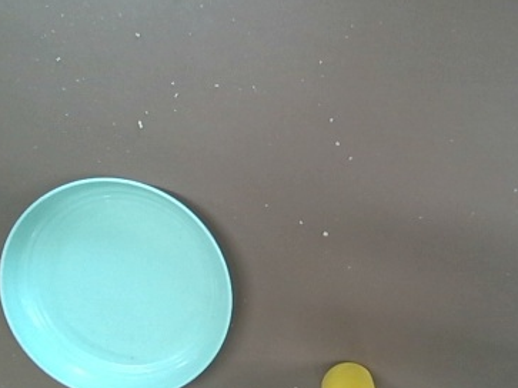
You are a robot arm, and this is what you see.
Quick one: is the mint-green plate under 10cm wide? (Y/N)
N
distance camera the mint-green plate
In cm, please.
48.4
